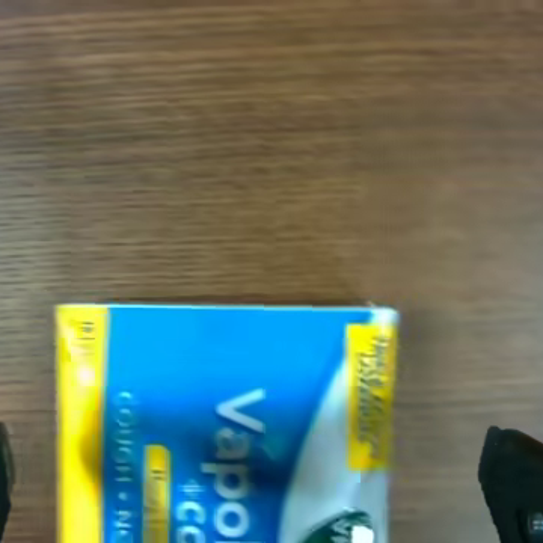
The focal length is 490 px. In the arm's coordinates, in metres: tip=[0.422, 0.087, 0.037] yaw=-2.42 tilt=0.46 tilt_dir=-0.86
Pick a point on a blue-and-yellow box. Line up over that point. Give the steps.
Blue-and-yellow box: at (227, 400)
Going straight down, the gripper lands at: (258, 423)
Gap right in the picture ≈ -0.007 m
Gap up in the picture ≈ 0.005 m
Picture right, in the arm's axes = (cos(yaw), sin(yaw)) = (cos(-2.42), sin(-2.42)) = (-0.751, -0.661)
Picture up, in the arm's axes = (-sin(yaw), cos(yaw)) = (0.661, -0.751)
Move = gap right * picture right + gap up * picture up = -0.007 * (-0.751, -0.661) + 0.005 * (0.661, -0.751) = (0.009, 0.001) m
New position = tip + move = (0.422, 0.087) + (0.009, 0.001) = (0.431, 0.088) m
Distance to move = sqrt(0.009^2 + 0.001^2) = 0.009 m
Already lined up (within 0.02 m)? 0.009 < 0.02, so yes
